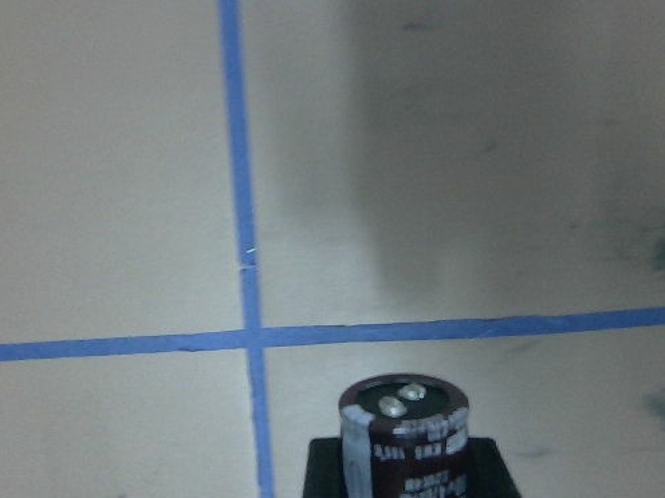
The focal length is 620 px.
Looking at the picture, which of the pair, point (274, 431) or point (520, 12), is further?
point (274, 431)

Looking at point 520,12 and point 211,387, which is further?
point 211,387

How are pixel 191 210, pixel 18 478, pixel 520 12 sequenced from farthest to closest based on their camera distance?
1. pixel 18 478
2. pixel 191 210
3. pixel 520 12

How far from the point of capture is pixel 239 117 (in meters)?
0.309

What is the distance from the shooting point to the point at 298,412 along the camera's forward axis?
13.24 inches

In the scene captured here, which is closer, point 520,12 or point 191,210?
point 520,12

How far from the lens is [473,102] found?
11.88 inches

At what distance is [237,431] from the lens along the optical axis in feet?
1.116

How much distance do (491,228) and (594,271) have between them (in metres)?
0.058

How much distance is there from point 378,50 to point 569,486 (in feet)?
0.836

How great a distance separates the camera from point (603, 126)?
0.301 meters

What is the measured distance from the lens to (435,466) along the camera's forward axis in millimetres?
134

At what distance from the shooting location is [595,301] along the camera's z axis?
1.041 ft

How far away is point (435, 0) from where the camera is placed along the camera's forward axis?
29.4cm

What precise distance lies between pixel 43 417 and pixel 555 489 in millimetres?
284

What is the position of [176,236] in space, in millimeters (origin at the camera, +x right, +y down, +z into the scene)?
(-80, -7, 322)

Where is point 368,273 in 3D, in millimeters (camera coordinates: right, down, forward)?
(18, 13, 320)

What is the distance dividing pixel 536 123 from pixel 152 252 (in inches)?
8.07

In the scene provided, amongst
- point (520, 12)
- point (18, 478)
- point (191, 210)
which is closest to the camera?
point (520, 12)

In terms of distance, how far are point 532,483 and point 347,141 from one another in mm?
212

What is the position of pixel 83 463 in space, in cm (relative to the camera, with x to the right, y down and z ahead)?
(-13.7, 11.9, 34.7)

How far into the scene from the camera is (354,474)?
0.140 m
